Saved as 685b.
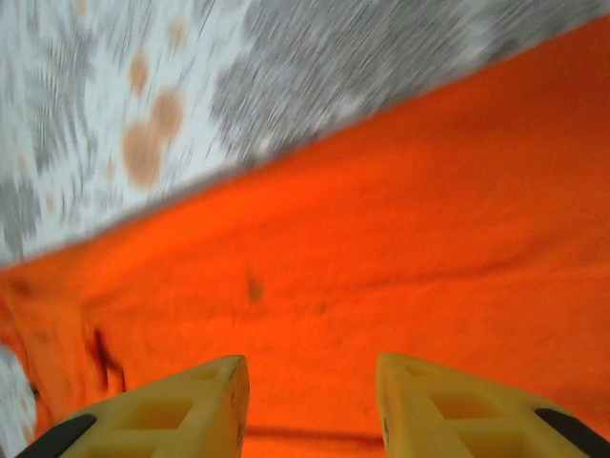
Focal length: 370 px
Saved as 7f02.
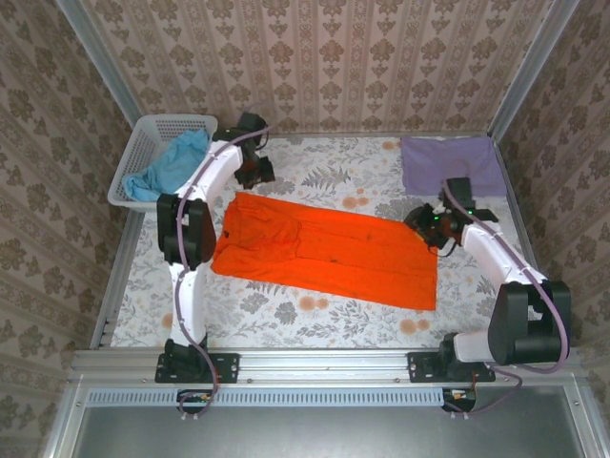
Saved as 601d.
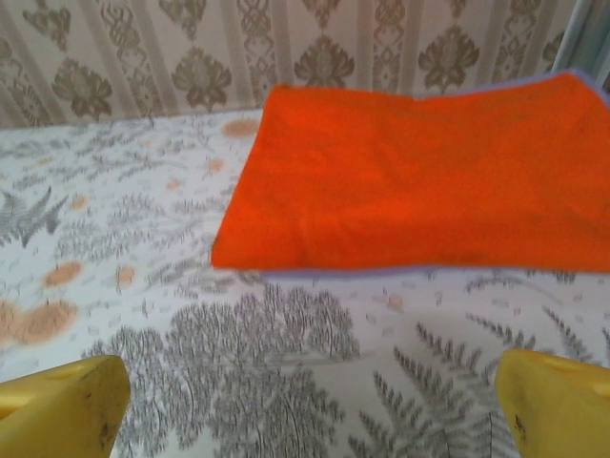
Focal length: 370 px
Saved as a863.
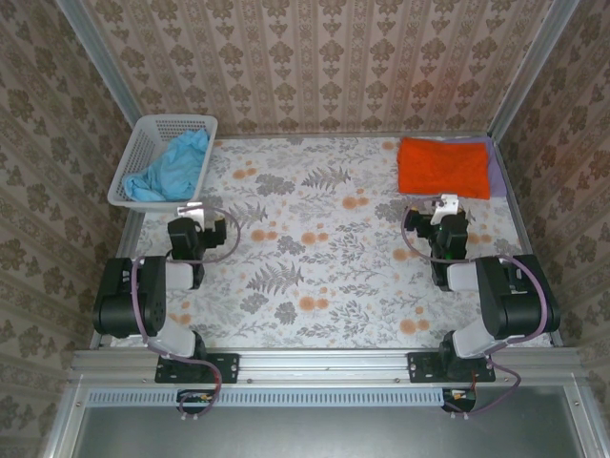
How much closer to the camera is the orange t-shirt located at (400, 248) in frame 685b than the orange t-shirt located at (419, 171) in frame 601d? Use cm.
6.2 cm.

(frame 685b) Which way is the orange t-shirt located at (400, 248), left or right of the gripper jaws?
Right.

